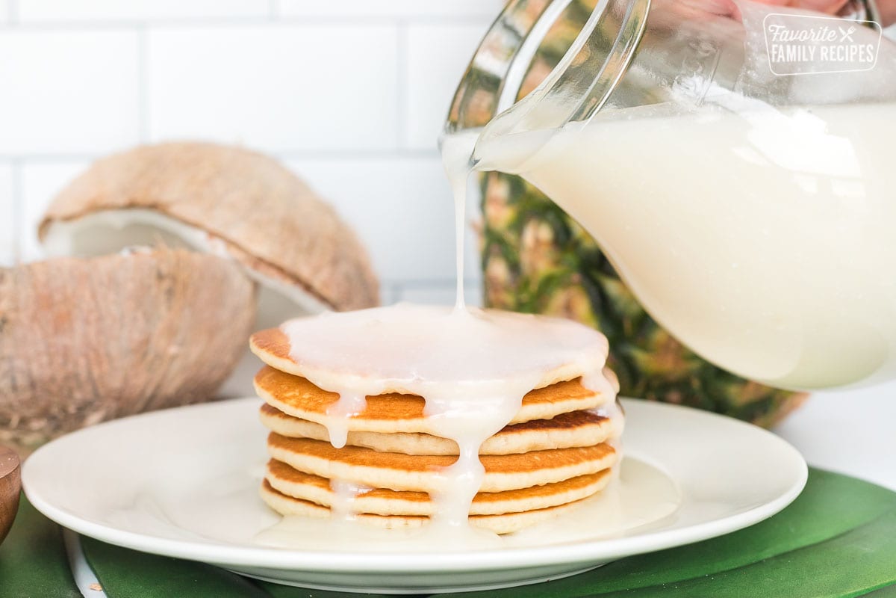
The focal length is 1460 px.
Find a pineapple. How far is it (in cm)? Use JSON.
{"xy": [602, 301], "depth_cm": 59.5}
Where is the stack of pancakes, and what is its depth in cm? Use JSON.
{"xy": [416, 457], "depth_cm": 44.8}
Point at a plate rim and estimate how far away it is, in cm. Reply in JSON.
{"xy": [425, 558], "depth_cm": 39.3}
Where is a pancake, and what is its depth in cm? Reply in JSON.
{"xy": [434, 444], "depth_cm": 44.7}
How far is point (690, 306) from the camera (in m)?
0.497
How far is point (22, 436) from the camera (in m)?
0.573
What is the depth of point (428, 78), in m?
0.749
